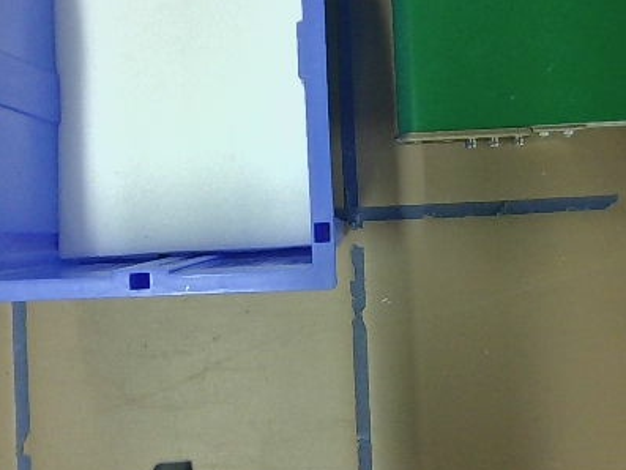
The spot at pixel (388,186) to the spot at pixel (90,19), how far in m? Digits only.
0.235
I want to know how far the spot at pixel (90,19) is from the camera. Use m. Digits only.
0.507
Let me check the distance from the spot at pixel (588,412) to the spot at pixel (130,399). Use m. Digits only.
0.325
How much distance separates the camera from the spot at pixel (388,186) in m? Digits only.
0.512
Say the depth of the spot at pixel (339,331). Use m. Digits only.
0.518
